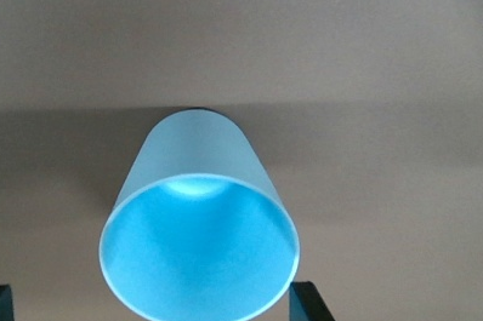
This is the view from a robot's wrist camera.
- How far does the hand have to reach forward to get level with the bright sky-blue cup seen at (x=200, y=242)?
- 73 mm ahead.
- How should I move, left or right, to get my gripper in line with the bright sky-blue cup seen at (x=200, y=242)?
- I'm going with right.
